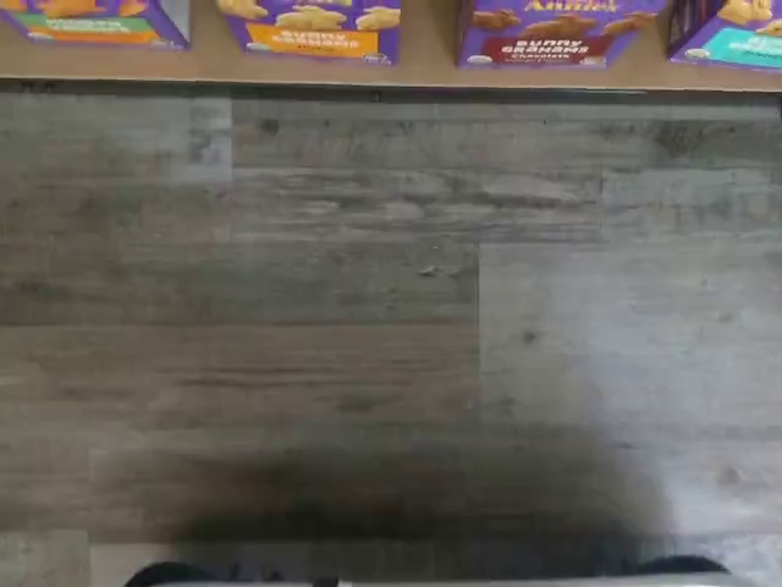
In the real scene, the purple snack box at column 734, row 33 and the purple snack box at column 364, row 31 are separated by 11.9 inches, point to point.
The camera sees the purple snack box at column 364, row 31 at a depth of 23.1 inches.
